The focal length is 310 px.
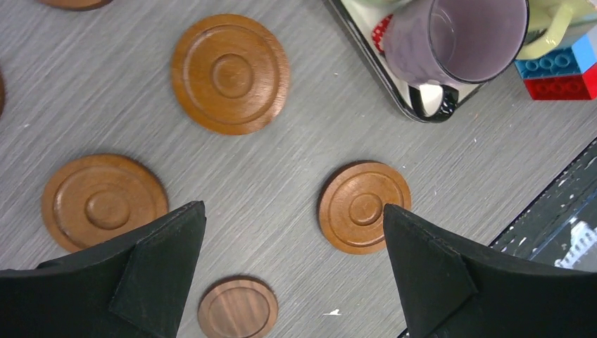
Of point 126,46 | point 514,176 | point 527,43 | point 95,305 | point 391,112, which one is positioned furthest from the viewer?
point 514,176

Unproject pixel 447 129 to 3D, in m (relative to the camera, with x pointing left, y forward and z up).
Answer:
(-0.172, 0.348, 0.047)

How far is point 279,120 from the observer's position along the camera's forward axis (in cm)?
31.0

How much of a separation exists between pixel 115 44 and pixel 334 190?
24.8 cm

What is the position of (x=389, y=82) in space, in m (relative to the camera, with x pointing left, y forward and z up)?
(-0.092, 0.306, 0.090)

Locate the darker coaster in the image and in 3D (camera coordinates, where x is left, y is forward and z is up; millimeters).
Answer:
(236, 307), at (69, 342, -154)

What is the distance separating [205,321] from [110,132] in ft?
0.736

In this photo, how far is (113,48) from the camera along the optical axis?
268 mm

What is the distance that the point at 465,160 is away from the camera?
0.362 m

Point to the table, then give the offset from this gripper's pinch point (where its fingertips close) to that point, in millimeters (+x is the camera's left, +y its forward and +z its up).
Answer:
(296,134), offset (0, 167, 55)

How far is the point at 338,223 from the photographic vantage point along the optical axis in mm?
337

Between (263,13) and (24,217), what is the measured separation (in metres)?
0.297

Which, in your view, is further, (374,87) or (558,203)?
(558,203)

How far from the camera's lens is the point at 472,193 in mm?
375

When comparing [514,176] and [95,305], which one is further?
[514,176]

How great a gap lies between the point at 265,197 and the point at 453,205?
0.760 ft

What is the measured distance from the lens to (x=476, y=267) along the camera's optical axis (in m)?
0.072

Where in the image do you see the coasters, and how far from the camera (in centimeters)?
[231, 74], 28.5 centimeters

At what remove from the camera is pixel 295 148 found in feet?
1.048

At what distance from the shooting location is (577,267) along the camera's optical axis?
43.7 centimetres
